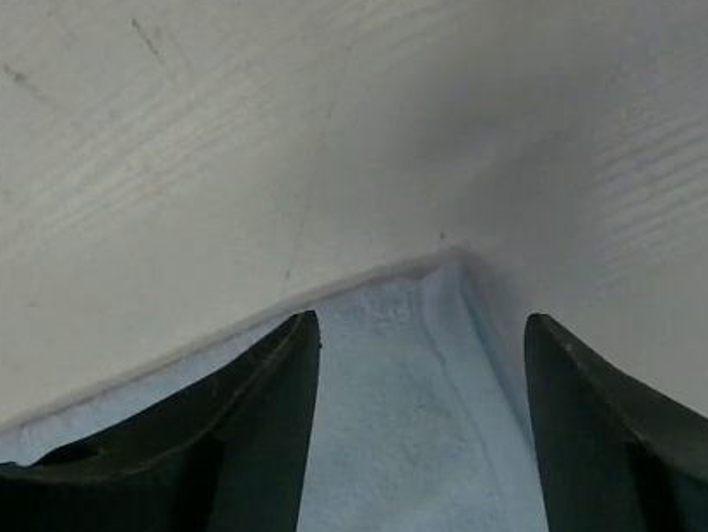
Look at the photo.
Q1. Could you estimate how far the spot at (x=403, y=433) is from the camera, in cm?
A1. Around 22.1cm.

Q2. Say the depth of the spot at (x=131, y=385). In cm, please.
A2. Maybe 23.9cm.

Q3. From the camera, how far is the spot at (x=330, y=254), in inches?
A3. The camera is 7.9in from the spot at (x=330, y=254).

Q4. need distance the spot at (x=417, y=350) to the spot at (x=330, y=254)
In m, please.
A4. Approximately 0.040m.

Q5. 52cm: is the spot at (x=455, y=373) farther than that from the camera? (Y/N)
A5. N.

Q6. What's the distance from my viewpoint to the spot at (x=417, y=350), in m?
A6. Around 0.207m.

